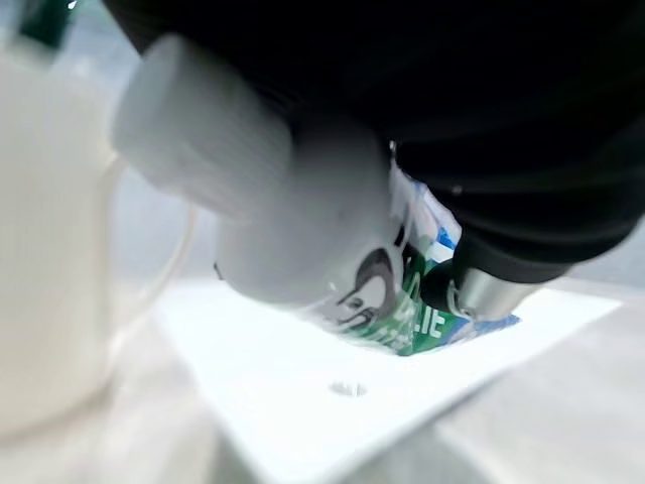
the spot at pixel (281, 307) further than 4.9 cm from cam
Yes.
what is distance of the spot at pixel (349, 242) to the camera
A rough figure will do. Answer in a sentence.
The spot at pixel (349, 242) has a depth from the camera of 8 cm.
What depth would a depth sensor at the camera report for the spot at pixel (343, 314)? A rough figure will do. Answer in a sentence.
The spot at pixel (343, 314) sits 10 cm from the camera.
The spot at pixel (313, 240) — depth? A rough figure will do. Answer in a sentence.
The distance between the lens and the spot at pixel (313, 240) is 8 cm.
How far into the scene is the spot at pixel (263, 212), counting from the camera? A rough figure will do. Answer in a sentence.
In camera coordinates, the spot at pixel (263, 212) has a depth of 7 cm.
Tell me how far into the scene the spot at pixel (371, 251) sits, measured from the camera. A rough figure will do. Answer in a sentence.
From the viewpoint of this photo, the spot at pixel (371, 251) is 9 cm away.
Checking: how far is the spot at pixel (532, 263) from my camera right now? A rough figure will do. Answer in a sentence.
Along the camera's viewing axis, the spot at pixel (532, 263) is 9 cm out.
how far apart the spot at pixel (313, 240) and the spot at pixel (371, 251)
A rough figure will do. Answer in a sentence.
The spot at pixel (313, 240) and the spot at pixel (371, 251) sit about 2 cm from each other.
